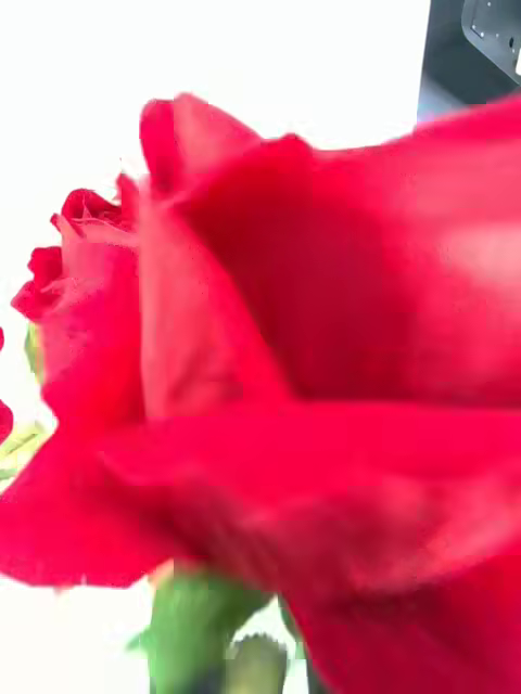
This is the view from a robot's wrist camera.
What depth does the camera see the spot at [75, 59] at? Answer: It's about 23.5 centimeters away.
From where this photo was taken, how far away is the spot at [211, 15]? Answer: I'd say 26.8 centimeters.
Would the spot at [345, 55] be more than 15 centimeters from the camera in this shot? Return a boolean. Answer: true
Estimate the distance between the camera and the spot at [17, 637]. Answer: Around 26.2 centimeters.
